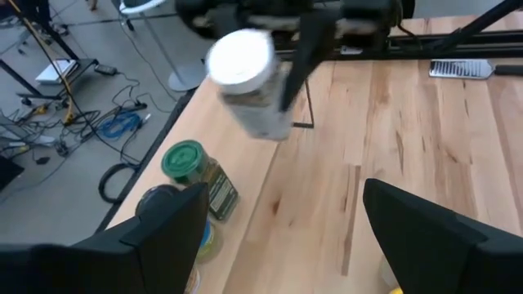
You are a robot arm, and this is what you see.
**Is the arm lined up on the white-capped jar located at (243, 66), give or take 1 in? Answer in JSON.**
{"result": false}

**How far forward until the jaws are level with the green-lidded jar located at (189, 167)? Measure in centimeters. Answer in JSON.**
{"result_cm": 13.8}

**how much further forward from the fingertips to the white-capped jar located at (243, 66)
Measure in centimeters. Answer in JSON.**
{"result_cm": 8.7}

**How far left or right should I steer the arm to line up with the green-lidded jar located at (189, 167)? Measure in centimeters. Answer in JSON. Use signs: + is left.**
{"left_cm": 8.2}

